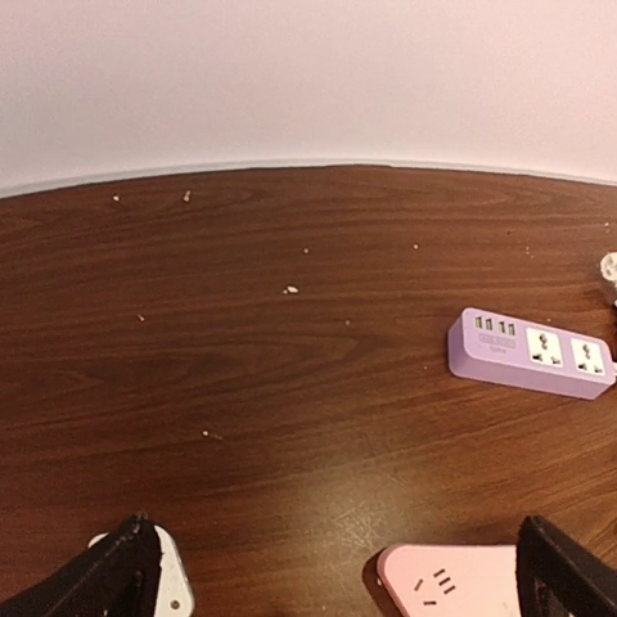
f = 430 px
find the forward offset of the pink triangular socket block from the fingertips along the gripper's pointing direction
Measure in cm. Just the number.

7.3

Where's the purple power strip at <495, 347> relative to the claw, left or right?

right

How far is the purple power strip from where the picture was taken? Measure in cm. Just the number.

32.9

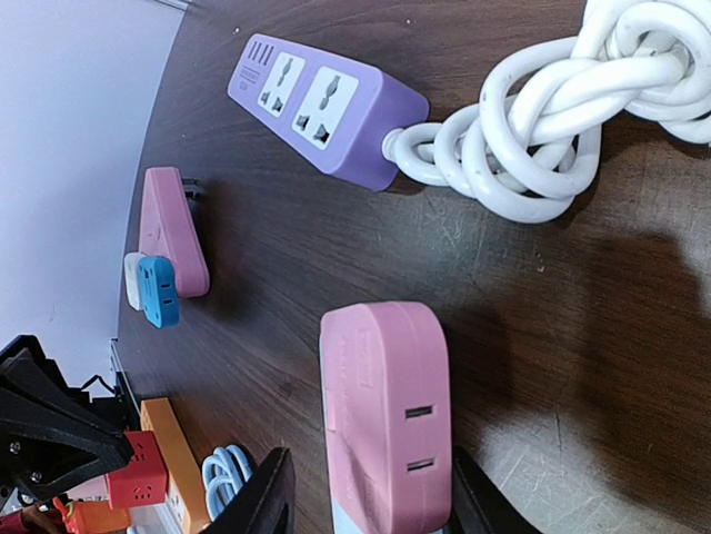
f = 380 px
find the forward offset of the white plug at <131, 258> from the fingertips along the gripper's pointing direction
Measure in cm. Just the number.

24.5

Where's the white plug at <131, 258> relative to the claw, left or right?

left

